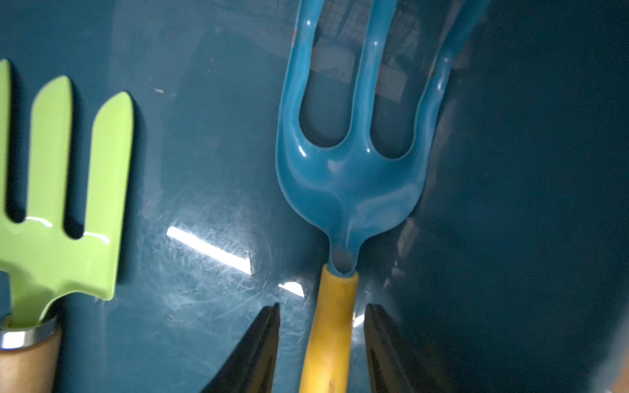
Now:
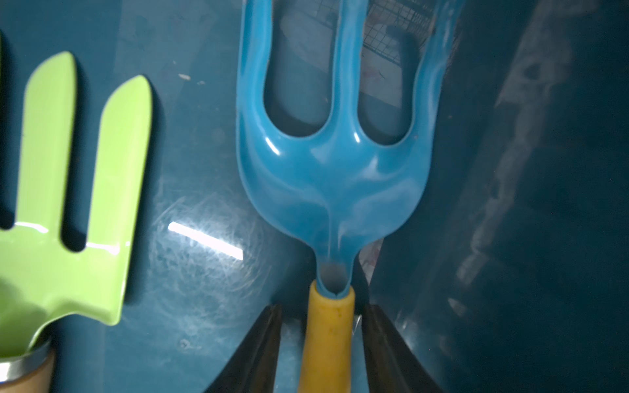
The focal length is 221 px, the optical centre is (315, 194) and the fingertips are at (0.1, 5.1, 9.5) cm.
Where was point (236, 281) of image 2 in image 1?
[211, 261]
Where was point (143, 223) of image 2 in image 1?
[130, 215]
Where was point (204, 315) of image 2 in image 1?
[186, 292]
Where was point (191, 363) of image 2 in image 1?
[176, 335]
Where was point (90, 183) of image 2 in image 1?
[85, 183]
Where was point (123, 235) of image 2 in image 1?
[114, 226]
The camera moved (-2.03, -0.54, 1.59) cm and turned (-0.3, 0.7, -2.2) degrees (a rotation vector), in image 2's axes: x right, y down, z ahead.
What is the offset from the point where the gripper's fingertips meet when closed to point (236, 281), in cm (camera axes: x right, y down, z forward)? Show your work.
In image 1: (211, 261)
Lens distortion: small
Corrected for the turn = (211, 261) rotated by (0.3, -0.7, 2.2) degrees = (205, 256)
Disparity in x = 205 − 236 = -31 px
Pixels from centre = 205 − 315 = -110 px
Depth = (focal length × move right − pixels from centre × move ahead) / disparity = (221 × (-2.03) − (-110) × 1.59) / (-31) = (-448.63 − (-174.9)) / (-31) = -273.73 / (-31) = 8.8 cm
Right of the camera ≈ -3.2 cm
Down from the camera ≈ 3.2 cm
Offset = (right, down, depth) − fingertips = (-3.2, 3.2, 8.8) − (0.1, 5.1, 9.5) = (-3.3, -1.9, -0.7) cm
Between the fingers? no
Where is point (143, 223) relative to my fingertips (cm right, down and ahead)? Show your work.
In image 1: (130, 215)
Lens distortion: small
Corrected for the turn = (130, 215) rotated by (0.3, -0.7, 2.2) degrees = (125, 207)
Disparity in x = 125 − 143 = -18 px
Pixels from centre = 125 − 315 = -190 px
Depth = (focal length × move right − pixels from centre × move ahead) / disparity = (221 × (-2.03) − (-190) × 1.59) / (-18) = (-448.63 − (-302.1)) / (-18) = -146.53 / (-18) = 8.1 cm
Right of the camera = (x − centre x) × depth / focal length = (143 − 315) × 8.1 / 221 = -6.3 cm
Down from the camera = (y − centre y) × depth / focal length = (223 − 194) × 8.1 / 221 = 1.1 cm
Offset = (right, down, depth) − fingertips = (-6.3, 1.1, 8.1) − (0.1, 5.1, 9.5) = (-6.4, -4.0, -1.4) cm
Between the fingers? no
